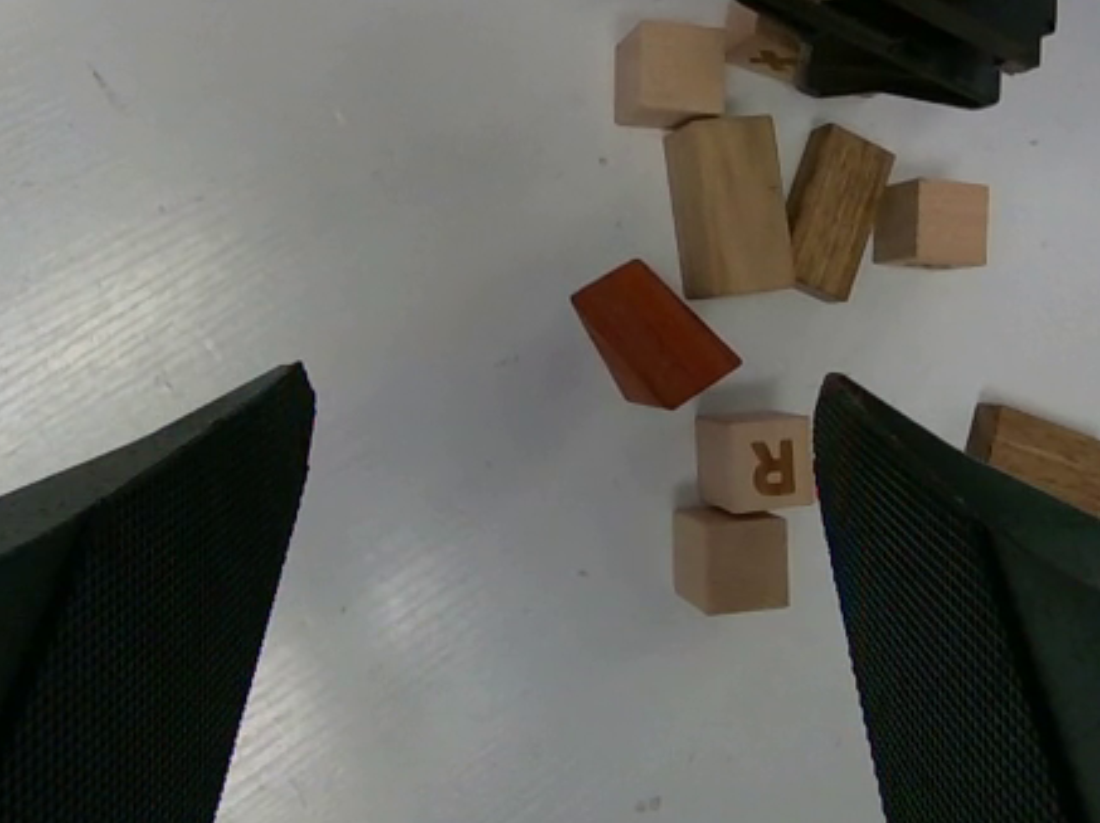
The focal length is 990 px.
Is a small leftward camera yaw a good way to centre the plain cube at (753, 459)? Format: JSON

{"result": "no"}

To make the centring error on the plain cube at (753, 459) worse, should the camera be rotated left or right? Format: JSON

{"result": "left"}

